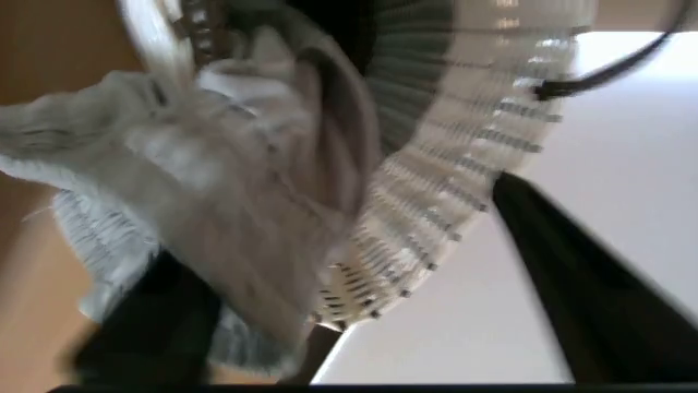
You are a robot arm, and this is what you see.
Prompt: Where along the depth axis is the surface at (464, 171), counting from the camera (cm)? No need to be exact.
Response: about 35 centimetres

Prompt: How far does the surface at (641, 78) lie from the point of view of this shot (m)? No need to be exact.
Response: about 0.64 metres

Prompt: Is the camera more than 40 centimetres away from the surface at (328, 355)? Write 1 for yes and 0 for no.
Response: 1

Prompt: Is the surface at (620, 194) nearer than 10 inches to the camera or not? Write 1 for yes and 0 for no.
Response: 0

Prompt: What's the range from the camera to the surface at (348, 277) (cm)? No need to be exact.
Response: about 34 centimetres

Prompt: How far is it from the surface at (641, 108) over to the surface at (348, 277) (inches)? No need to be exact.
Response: about 25 inches

